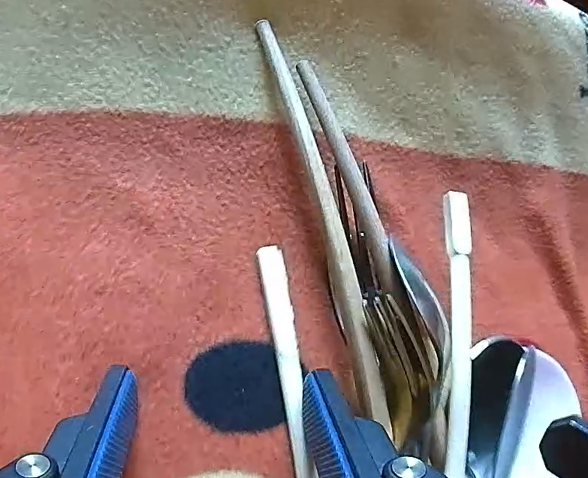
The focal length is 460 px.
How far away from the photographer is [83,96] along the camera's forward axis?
0.466ft

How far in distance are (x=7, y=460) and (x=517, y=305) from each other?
0.181m

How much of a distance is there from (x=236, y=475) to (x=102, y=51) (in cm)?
14.3

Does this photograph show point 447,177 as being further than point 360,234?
Yes

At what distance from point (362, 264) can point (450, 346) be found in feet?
0.118

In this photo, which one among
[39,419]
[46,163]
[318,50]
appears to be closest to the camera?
[39,419]

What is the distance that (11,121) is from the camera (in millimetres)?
136

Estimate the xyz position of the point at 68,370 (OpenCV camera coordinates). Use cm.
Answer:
(-6.1, 3.6, 11.3)

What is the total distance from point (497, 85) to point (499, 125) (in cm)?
1.8

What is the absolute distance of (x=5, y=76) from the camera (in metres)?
0.135

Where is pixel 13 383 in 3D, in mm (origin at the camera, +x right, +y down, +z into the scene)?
(-76, 40, 107)

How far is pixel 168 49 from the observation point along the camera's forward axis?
150 mm

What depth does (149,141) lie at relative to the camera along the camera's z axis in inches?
5.76

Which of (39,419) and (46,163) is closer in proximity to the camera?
(39,419)

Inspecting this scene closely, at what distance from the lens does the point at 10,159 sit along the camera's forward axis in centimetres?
13.3

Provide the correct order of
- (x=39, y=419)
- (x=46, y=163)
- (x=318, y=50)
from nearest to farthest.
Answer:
(x=39, y=419) < (x=46, y=163) < (x=318, y=50)

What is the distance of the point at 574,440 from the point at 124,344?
4.99 inches

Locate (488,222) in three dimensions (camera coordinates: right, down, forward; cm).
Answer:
(7.9, -0.7, 17.6)

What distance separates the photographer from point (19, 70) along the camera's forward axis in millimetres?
136

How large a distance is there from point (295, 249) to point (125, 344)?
6.0cm

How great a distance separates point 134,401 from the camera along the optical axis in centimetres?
11.0

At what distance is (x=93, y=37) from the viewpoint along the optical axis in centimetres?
14.2

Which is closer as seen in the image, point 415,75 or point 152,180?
point 152,180
